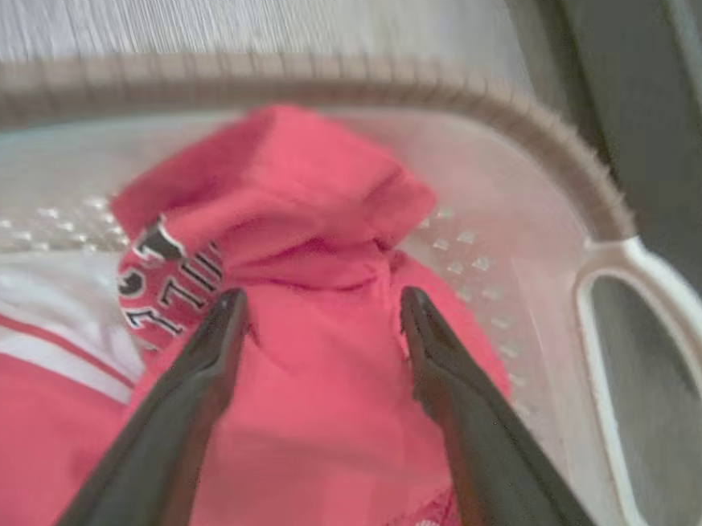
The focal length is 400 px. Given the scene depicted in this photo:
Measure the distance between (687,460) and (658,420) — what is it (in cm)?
6.4

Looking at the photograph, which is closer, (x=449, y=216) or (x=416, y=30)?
(x=449, y=216)

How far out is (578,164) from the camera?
11.1 cm

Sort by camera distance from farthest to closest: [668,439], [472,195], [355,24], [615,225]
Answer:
[668,439] → [355,24] → [472,195] → [615,225]

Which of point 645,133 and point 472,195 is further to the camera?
point 645,133

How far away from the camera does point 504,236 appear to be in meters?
0.15

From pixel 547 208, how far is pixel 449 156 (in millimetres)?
37

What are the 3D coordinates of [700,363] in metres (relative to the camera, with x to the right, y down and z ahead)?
(0.096, 0.028, 0.109)

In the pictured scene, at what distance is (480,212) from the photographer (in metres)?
0.15

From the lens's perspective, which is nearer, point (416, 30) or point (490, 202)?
point (490, 202)

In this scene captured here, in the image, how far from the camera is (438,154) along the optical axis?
0.12 metres

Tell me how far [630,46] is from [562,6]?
0.09m

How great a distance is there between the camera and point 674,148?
23.3 centimetres

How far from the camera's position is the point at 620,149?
0.27 meters

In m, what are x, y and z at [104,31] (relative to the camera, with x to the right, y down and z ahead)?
(-0.149, -0.141, 0.224)

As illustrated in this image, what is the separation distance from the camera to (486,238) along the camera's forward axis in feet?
0.51

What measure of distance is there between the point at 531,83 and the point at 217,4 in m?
0.26

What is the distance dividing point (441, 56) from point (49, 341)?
32.6cm

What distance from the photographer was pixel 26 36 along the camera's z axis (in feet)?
0.68

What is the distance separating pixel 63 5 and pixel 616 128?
0.36 meters

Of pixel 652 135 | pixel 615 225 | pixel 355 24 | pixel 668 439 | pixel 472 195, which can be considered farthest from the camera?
pixel 668 439

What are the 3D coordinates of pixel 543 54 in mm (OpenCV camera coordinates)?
(156, -170, 317)

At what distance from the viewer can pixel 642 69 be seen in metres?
0.23
